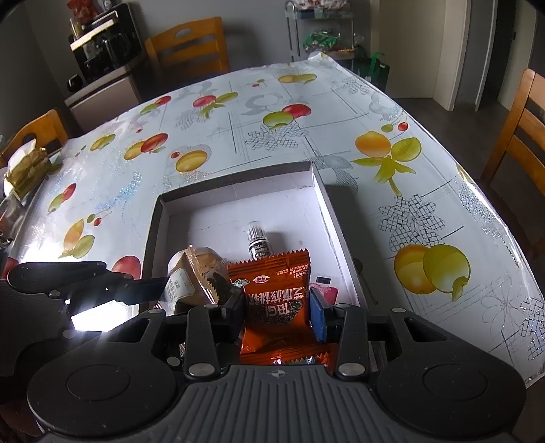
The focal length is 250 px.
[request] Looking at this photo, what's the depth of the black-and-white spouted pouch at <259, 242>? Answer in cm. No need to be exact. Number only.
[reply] 25
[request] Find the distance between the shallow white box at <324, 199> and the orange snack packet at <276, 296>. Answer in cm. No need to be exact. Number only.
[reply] 15
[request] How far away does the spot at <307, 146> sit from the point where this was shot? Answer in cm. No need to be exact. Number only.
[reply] 36
